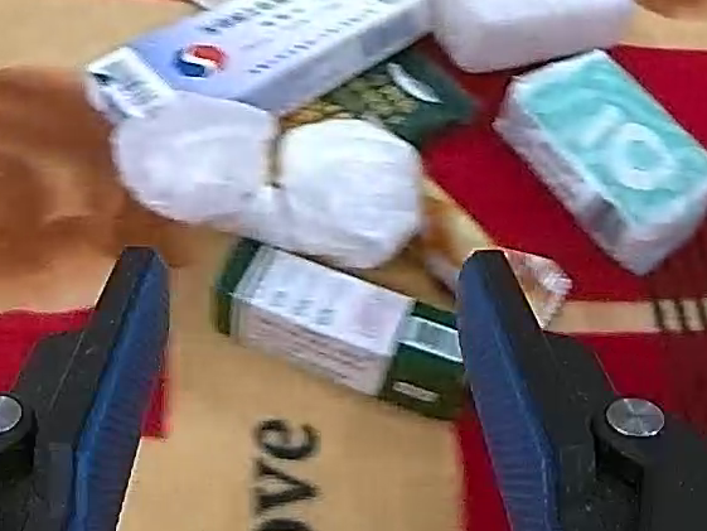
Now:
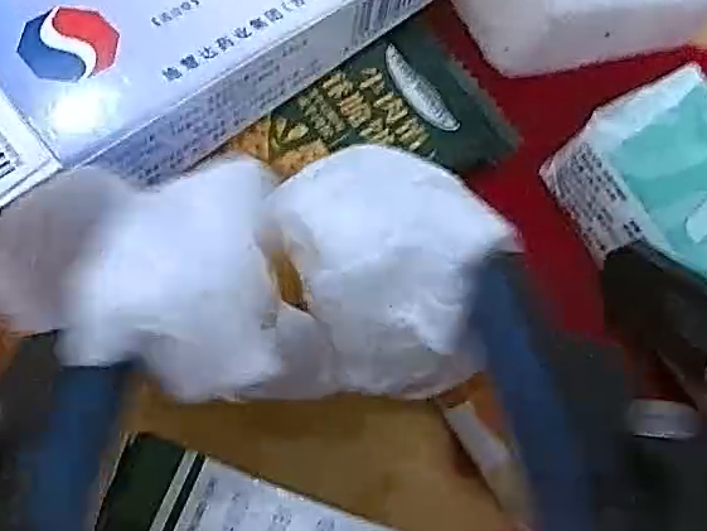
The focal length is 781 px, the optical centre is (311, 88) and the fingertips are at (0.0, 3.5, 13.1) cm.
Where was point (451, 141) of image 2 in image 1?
[434, 109]
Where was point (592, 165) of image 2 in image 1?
[517, 111]
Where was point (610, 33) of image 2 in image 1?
[532, 38]
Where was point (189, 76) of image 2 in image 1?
[263, 73]
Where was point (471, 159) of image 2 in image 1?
[446, 120]
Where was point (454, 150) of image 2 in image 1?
[434, 115]
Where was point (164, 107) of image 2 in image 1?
[251, 86]
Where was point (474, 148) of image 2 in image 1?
[449, 113]
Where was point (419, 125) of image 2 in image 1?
[412, 101]
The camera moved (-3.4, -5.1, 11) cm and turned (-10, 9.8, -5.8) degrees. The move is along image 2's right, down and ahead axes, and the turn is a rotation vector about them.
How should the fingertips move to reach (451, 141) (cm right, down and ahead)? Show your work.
Same point in image 1: (434, 109)
Lens distortion: small
Without the rotation = (434, 109) rotated by (10, -9.8, 5.8) degrees = (304, -22)
Parallax in y = -22 - 141 = -163 px
Pixels from centre = -22 - 88 = -110 px
Depth = (focal length * move down - pixels from centre * move ahead) / parallax = (781 * (-5.1) - (-110) * 11) / (-163) = (-3983.1 - (-1210)) / (-163) = -2773.1 / (-163) = 17.0 cm
Right of the camera = (x - centre x) * depth / focal length = (451 - 311) * 17.0 / 781 = 3.0 cm
Down from the camera = (y - centre y) * depth / focal length = (141 - 88) * 17.0 / 781 = 1.2 cm
From the fingertips = (right, down, depth) - fingertips = (3.0, 1.2, 17.0) - (0.0, 3.5, 13.1) = (3.0, -2.3, 3.9) cm
Between the fingers? no
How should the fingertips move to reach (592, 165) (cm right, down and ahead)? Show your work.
Same point in image 1: (517, 111)
Lens distortion: noticeable, but triangulation still works here
Without the rotation = (517, 111) rotated by (10, -9.8, 5.8) degrees = (384, -11)
Parallax in x = 384 - 592 = -208 px
Pixels from centre = 384 - 311 = 73 px
Depth = (focal length * move right - pixels from centre * move ahead) / parallax = (781 * (-3.4) - 73 * 11) / (-208) = (-2655.4 - 803) / (-208) = -3458.4 / (-208) = 16.6 cm
Right of the camera: about 6.3 cm
Down from the camera: about 1.7 cm
From the fingertips = (right, down, depth) - fingertips = (6.3, 1.7, 16.6) - (0.0, 3.5, 13.1) = (6.3, -1.8, 3.5) cm
Between the fingers? no
